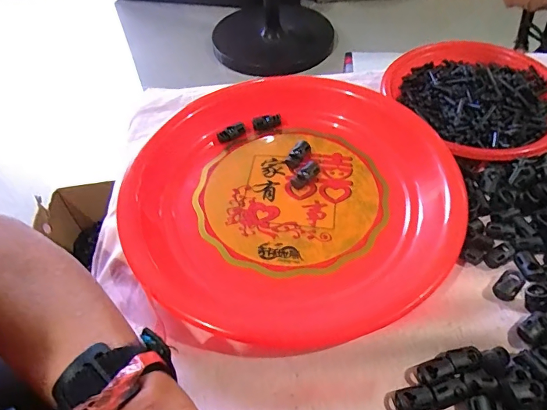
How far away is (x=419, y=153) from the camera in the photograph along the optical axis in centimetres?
35.0

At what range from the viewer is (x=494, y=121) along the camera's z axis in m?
0.368

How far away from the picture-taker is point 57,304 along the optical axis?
23.6 cm

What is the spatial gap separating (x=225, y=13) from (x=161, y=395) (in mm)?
1532

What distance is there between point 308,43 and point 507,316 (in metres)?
1.327

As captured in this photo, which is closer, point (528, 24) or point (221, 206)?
point (221, 206)

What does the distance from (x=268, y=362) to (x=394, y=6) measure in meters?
1.565

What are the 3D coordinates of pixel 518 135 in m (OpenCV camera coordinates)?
(0.210, -0.060, 0.360)

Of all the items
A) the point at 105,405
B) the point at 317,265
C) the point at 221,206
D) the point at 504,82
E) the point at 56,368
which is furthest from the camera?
the point at 504,82

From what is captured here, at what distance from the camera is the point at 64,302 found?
237 mm

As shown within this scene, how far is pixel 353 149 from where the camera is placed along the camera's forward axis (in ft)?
1.255

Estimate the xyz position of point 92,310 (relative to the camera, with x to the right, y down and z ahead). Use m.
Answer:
(-0.103, 0.060, 0.239)

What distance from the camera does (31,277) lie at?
24.5 cm

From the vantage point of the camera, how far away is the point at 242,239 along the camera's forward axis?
322 millimetres

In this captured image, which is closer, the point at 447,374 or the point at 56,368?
the point at 56,368

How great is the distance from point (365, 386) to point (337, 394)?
18 millimetres

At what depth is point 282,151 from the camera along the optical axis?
374mm

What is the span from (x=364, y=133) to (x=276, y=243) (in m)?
0.145

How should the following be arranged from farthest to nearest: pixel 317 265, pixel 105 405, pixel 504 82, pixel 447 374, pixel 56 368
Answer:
pixel 504 82 → pixel 317 265 → pixel 447 374 → pixel 56 368 → pixel 105 405

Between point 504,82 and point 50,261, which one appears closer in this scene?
point 50,261

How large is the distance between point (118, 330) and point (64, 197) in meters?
0.635

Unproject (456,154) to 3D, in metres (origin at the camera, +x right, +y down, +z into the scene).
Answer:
(0.153, -0.042, 0.352)

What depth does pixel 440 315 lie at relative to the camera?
27.7 cm
